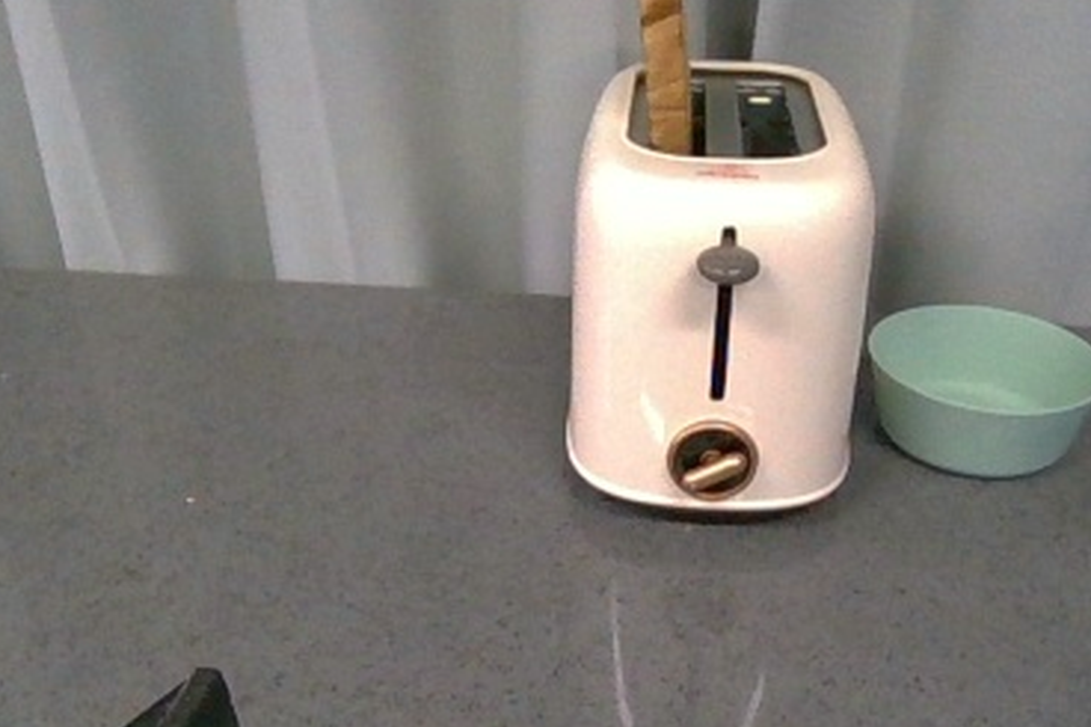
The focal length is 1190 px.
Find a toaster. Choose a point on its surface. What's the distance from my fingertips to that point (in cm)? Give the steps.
Where the fingertips would meet: at (695, 720), depth ≈ 10.2 cm
Toaster: at (721, 259), depth ≈ 46.1 cm
Ahead = object depth - fingertip depth = 46.1 - 10.2 = 35.9 cm
Right of the fingertips ≈ 4.2 cm
Down from the fingertips ≈ -10.3 cm
Straight-line distance = √(ahead² + right² + down²) = √(35.9² + 4.2² + (-10.3)²) = 37.6 cm
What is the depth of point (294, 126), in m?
0.726
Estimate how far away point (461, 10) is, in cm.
70.8
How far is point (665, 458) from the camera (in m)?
0.524
